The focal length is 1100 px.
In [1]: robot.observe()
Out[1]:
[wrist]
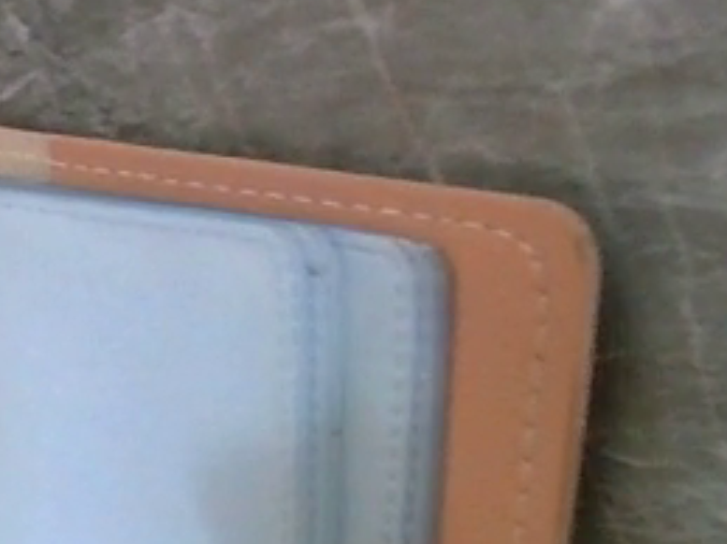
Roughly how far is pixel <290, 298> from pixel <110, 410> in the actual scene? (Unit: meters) 0.025 m
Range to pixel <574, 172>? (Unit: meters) 0.094 m
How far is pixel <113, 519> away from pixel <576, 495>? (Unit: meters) 0.048 m
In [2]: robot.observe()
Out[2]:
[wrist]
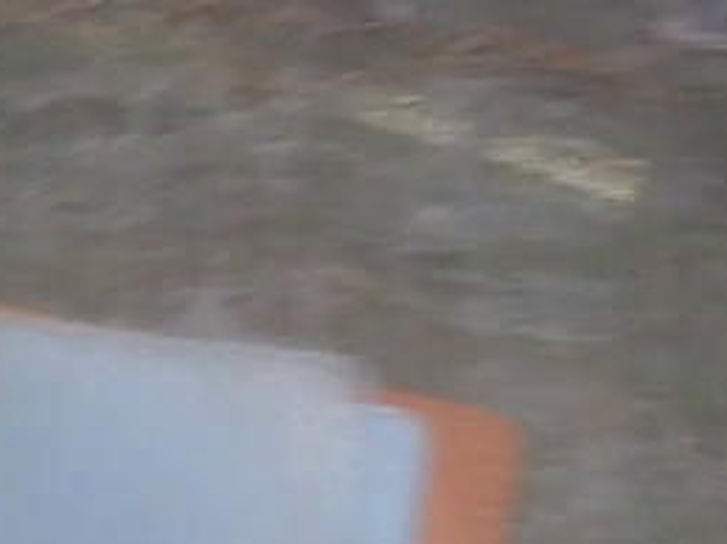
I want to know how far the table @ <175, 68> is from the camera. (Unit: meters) 0.156 m
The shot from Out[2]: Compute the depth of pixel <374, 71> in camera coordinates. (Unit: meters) 0.164 m
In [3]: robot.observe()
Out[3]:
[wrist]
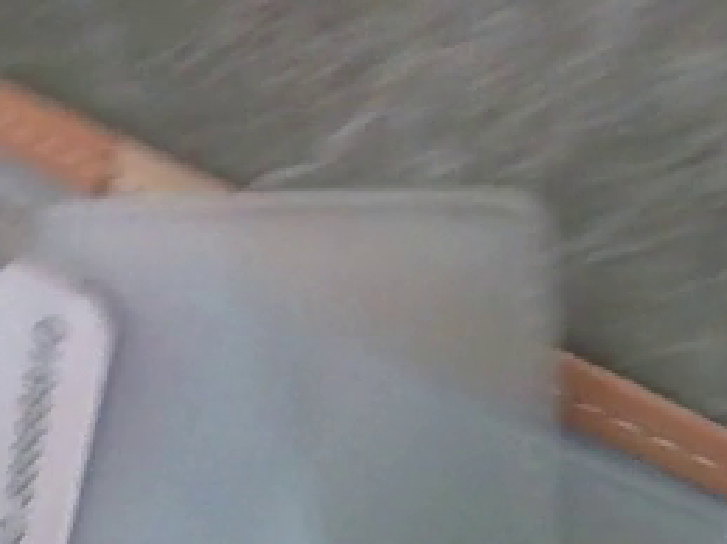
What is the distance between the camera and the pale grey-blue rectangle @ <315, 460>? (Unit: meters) 0.090 m
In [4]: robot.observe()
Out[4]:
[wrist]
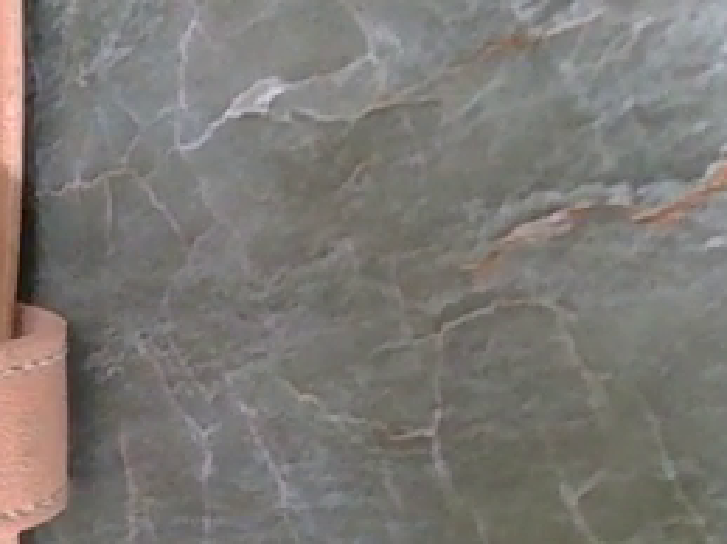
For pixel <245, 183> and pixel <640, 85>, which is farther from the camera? pixel <245, 183>
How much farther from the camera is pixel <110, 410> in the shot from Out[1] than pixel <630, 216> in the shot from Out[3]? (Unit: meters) 0.024 m
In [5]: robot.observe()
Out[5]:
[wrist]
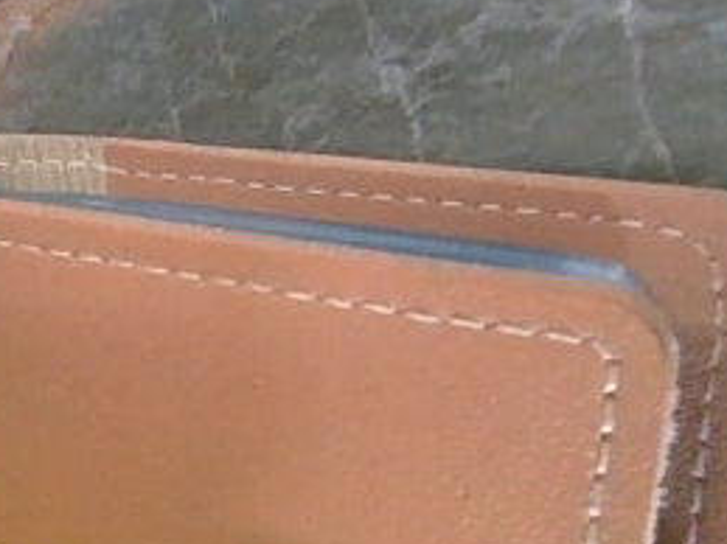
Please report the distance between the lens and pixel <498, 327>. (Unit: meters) 0.071 m
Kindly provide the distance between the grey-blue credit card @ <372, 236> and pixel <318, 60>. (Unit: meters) 0.019 m
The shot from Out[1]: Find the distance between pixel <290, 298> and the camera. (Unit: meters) 0.098 m
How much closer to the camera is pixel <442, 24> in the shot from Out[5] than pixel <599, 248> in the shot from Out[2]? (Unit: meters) 0.079 m
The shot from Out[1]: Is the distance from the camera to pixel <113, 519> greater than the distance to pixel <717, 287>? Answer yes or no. yes
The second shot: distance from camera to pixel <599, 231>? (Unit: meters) 0.167 m
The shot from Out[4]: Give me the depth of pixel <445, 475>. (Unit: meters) 0.102 m
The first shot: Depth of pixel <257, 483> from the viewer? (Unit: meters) 0.103 m
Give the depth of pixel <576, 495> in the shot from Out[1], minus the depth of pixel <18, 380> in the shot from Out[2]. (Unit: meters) -0.027 m
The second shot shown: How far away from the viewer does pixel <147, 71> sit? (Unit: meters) 0.154 m
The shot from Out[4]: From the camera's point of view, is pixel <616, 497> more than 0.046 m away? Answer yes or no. yes
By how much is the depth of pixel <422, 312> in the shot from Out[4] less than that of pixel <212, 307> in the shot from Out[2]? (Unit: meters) 0.046 m
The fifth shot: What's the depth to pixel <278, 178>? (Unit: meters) 0.092 m
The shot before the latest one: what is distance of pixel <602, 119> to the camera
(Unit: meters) 0.092 m
